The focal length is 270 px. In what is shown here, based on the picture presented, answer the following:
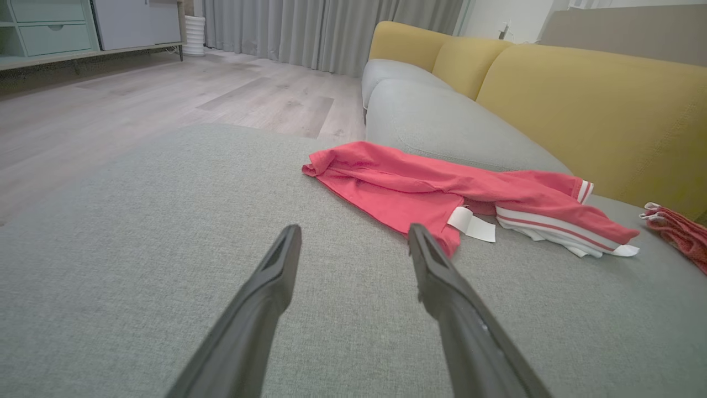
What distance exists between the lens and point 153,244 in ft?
0.751

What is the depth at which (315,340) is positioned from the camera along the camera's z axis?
0.193 meters

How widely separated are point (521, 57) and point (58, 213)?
1.619m

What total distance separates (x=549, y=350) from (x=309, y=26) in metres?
3.900

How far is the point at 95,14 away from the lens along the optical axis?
150.5cm

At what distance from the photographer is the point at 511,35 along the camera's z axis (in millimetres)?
1891

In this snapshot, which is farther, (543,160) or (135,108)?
(135,108)

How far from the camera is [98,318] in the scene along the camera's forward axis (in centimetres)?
17.8

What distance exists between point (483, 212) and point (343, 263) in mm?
203

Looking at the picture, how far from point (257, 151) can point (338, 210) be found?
0.582ft

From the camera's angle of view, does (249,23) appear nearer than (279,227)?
No

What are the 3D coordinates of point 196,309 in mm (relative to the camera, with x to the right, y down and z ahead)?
(-115, 72, 194)

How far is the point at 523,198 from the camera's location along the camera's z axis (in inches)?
12.18

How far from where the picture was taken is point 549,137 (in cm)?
93.4

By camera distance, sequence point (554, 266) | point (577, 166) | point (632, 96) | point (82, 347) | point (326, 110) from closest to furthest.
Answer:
point (82, 347) < point (554, 266) < point (632, 96) < point (577, 166) < point (326, 110)

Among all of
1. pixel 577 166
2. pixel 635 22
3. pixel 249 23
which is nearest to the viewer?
pixel 577 166

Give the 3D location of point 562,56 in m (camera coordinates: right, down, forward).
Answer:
(0.789, -0.585, 0.979)

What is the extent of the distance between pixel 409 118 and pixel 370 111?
1.952ft

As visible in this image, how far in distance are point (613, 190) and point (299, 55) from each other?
361.0 centimetres

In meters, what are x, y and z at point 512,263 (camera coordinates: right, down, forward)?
(0.170, 0.056, 0.284)

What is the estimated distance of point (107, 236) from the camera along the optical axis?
8.99 inches

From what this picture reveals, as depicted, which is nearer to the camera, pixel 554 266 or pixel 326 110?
pixel 554 266

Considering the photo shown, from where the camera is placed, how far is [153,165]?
1.083 ft
